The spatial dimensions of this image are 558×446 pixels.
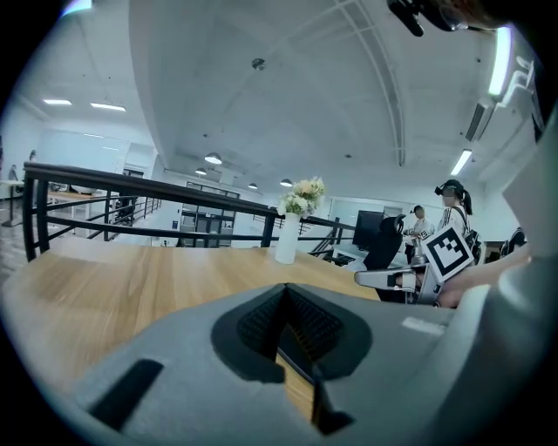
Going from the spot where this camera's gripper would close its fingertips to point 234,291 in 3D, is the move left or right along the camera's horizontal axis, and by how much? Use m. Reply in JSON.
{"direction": "left", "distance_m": 0.141}

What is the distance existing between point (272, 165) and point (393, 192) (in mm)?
4893

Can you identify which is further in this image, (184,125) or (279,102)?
(184,125)

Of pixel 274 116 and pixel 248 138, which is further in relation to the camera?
pixel 248 138

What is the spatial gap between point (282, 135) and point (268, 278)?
4.258 m

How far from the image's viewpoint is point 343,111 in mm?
2352

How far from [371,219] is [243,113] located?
376.8cm

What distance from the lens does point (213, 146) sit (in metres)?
4.212

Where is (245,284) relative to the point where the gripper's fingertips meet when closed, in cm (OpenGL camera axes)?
(-12.3, -13.9, -25.3)

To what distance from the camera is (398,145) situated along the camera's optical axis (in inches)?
104.35

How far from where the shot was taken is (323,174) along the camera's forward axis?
207.08 inches

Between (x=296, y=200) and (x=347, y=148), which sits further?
(x=347, y=148)

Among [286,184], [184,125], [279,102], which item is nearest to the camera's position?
[279,102]

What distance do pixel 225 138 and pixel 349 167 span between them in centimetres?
462.4

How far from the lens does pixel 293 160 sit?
499.3 cm

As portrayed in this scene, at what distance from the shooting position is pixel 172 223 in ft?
16.501

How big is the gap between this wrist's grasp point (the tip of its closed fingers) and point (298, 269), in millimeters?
486

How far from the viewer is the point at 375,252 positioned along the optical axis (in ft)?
3.300

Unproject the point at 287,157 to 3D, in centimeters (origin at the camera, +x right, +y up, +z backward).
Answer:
(13.0, 245.4, -481.2)

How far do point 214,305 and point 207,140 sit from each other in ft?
17.623

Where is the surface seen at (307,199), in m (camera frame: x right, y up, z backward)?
(0.105, 0.095, -0.577)

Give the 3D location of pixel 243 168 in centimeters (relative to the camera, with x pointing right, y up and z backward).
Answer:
(-187.9, 242.9, -577.5)

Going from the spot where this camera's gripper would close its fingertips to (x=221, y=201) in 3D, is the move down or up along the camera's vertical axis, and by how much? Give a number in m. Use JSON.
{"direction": "up", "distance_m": 0.156}

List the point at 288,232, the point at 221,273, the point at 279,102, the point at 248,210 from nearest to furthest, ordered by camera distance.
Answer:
the point at 221,273 → the point at 288,232 → the point at 248,210 → the point at 279,102

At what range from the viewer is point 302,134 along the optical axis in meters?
3.465

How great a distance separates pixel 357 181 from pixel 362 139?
1.723 m

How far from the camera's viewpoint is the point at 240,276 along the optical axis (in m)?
0.399
